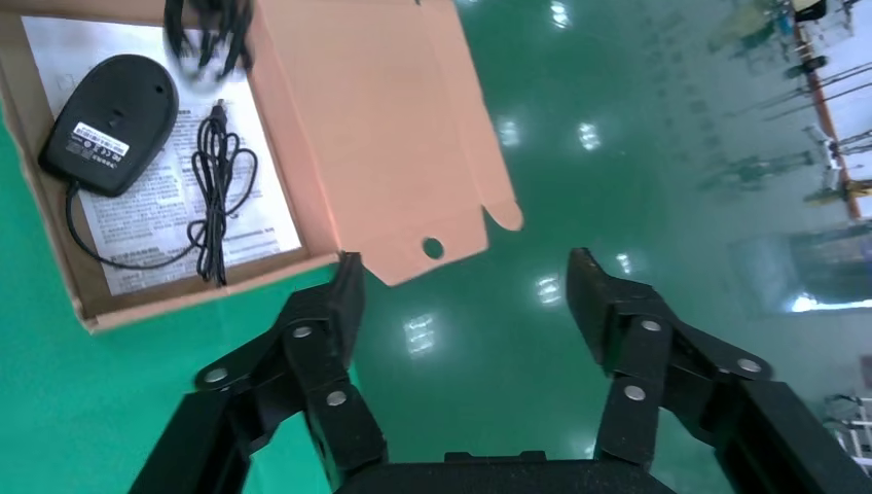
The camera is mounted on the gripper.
Measured in 3D, the distance from the mouse @ (108, 124) to the box @ (380, 133) is 21 cm.
The actual length of the mouse @ (108, 124) is close to 11 cm.
